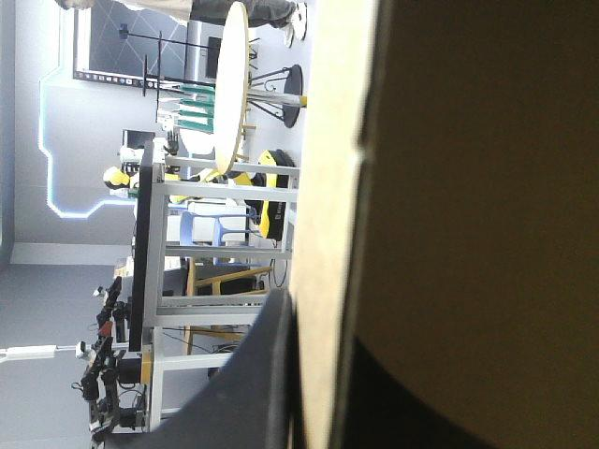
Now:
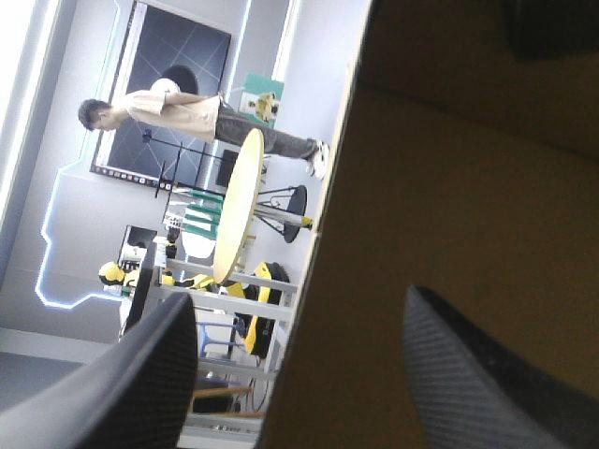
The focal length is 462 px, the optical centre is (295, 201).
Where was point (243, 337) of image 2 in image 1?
[257, 223]
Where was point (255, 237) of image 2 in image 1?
[255, 127]
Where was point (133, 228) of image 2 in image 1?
[130, 132]
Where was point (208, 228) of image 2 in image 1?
[204, 122]
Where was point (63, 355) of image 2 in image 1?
[89, 261]
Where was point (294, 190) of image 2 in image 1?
[288, 71]
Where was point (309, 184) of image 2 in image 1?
[300, 59]
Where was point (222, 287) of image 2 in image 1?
[229, 179]
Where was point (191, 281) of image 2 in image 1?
[197, 176]
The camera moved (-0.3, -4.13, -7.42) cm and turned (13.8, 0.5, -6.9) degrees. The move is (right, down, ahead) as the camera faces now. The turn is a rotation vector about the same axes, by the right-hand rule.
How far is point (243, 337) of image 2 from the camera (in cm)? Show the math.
Same point in image 1: (257, 223)
Lens distortion: small
Without the rotation = (257, 223) rotated by (-13.8, -0.5, 6.9) degrees = (242, 333)
Shift in y = 333 − 337 = -4 px, too small to triangulate
Depth ≈ 364.2 cm
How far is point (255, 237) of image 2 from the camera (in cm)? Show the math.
Same point in image 1: (255, 127)
Lens distortion: small
Without the rotation = (255, 127) rotated by (-13.8, -0.5, 6.9) degrees = (254, 234)
Shift in y = 234 − 237 = -3 px, too small to triangulate
Depth ≈ 466.3 cm
